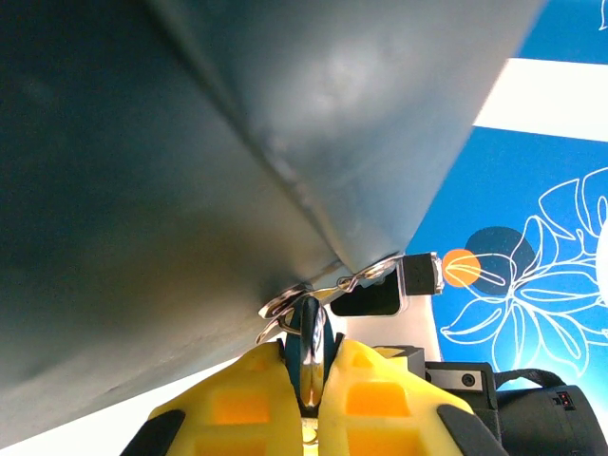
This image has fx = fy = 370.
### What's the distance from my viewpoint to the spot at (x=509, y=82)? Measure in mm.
581 mm

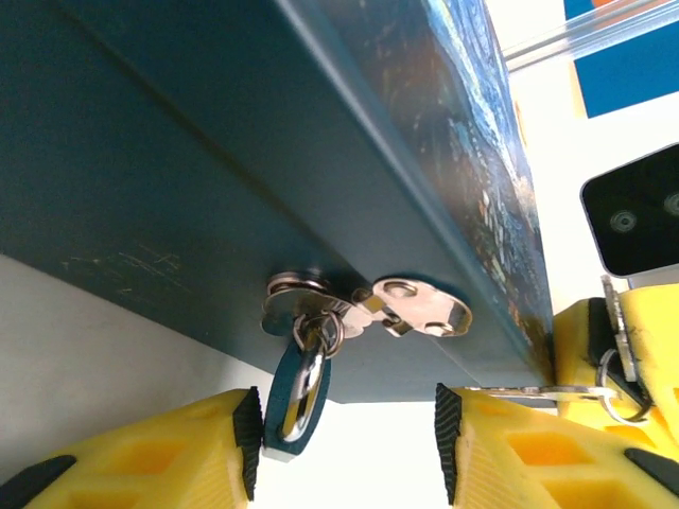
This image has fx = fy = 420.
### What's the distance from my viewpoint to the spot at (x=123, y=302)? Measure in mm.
87 mm

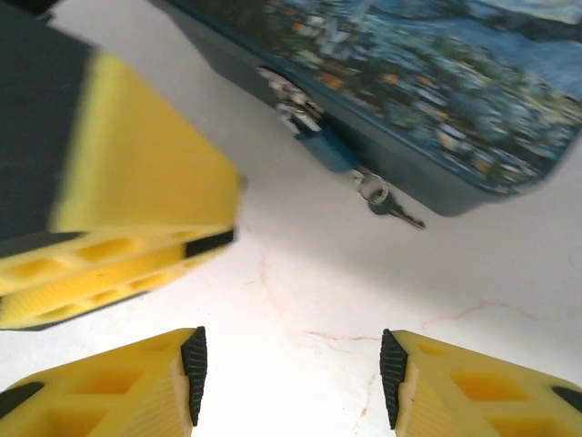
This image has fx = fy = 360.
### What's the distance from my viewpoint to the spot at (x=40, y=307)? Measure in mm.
77 mm

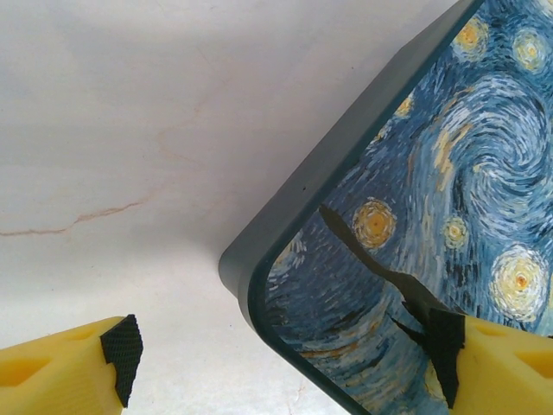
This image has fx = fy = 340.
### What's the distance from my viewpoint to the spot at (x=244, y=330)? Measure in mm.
149 mm

